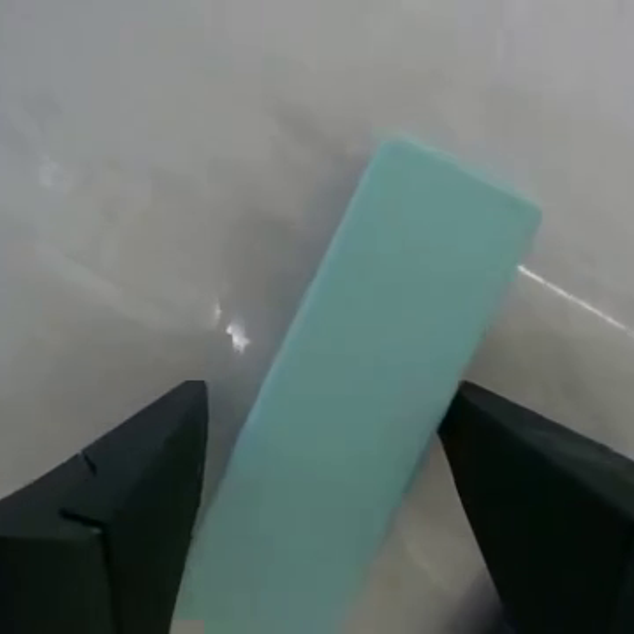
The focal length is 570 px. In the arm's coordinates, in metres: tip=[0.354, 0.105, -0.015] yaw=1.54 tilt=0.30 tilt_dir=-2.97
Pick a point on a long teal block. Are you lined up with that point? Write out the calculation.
Long teal block: pixel (386, 370)
Where the gripper would land: (341, 408)
Error right in the image ~ 0.006 m
Error up in the image ~ 0.011 m
Image right, in the arm's axes = (cos(yaw), sin(yaw)) = (cos(1.54), sin(1.54)) = (0.031, 1.000)
Image up, in the arm's axes = (-sin(yaw), cos(yaw)) = (-1.000, 0.031)
Move = error right * image right + error up * image up = 0.006 * (0.031, 1.000) + 0.011 * (-1.000, 0.031) = (-0.011, 0.006) m
New position = tip + move = (0.354, 0.105) + (-0.011, 0.006) = (0.343, 0.111) m
Distance to move = sqrt((-0.011)**2 + 0.006**2) = 0.013 m
Lined up (within 0.02 m)? 0.013 < 0.02, so yes
